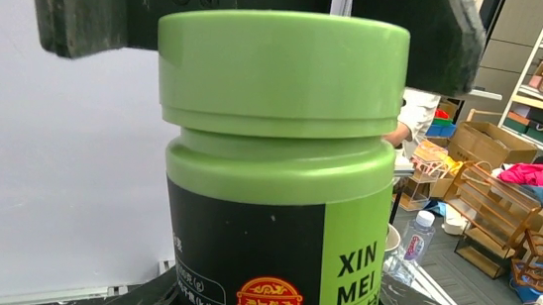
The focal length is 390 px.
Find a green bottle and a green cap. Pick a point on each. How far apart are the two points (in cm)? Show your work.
Green bottle: at (284, 99), depth: about 6.1 cm
Green cap: at (245, 71), depth: about 6.0 cm
Difference across the image: about 0.7 cm
Depth difference = 6.1 - 6.0 = 0.1 cm
Total distance = sqrt(difference across the image^2 + depth difference^2) = sqrt(0.7^2 + 0.1^2) = 0.7 cm
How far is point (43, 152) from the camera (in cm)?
59.1
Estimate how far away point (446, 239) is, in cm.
268.3
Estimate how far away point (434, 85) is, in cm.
8.2
